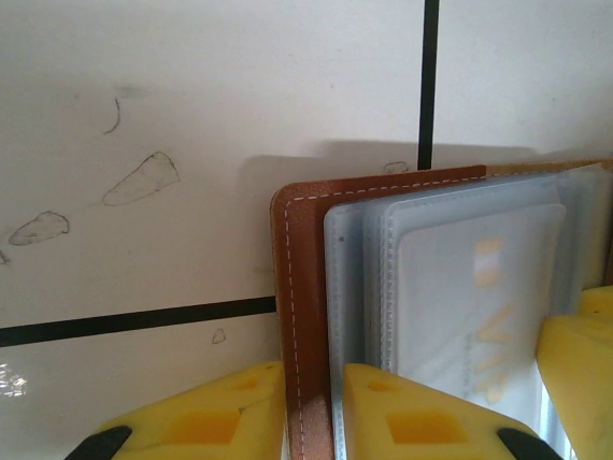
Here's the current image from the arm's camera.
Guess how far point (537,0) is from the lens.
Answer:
Estimated at 10.6 centimetres.
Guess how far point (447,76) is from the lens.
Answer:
Estimated at 10.2 centimetres.
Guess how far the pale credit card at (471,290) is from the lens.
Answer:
Estimated at 9.9 centimetres.
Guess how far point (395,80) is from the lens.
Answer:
Estimated at 9.8 centimetres.
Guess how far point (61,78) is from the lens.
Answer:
Estimated at 7.7 centimetres.
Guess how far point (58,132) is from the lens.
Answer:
Estimated at 7.9 centimetres.
